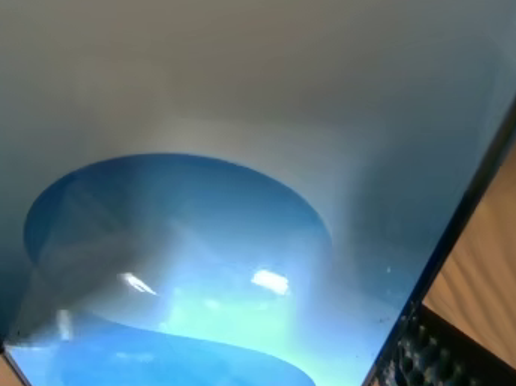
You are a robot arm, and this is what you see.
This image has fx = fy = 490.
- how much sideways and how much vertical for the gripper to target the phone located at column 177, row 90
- left by 0.0 inches / up by 2.1 inches
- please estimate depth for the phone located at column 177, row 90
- approximately 2.3 inches
